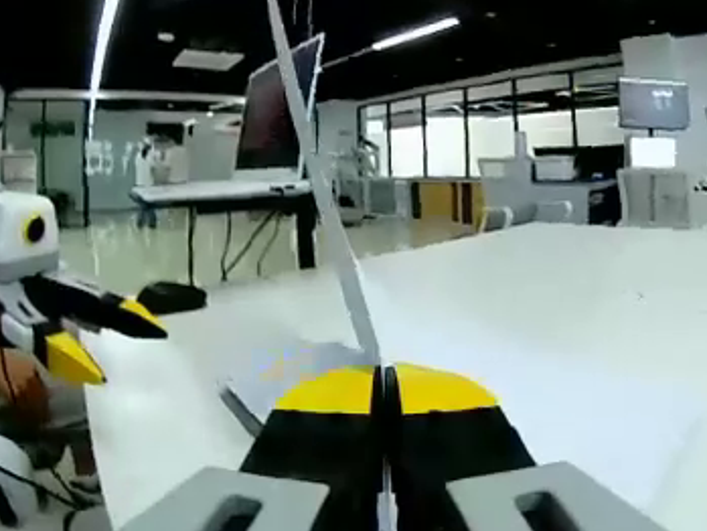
**Tell me the distance between the camera and point (211, 513).**
Point (211, 513) sits about 0.06 m away.

**Distance of point (389, 305) from the lens?**
I'd say 0.55 m.

**How far is point (570, 416) from where the picture was taken?**
0.26 m or so.

**Estimate the camera's range to point (207, 108).**
About 5.48 m.

**Please estimate how far point (130, 122) lies from point (211, 513).**
My estimate is 6.59 m.

**How far from the camera would you say point (353, 197) is?**
Its depth is about 6.01 m.

**i need the depth for point (468, 171)**
5.29 m.

**Camera distance of point (130, 122)?**
5.41 m, roughly.

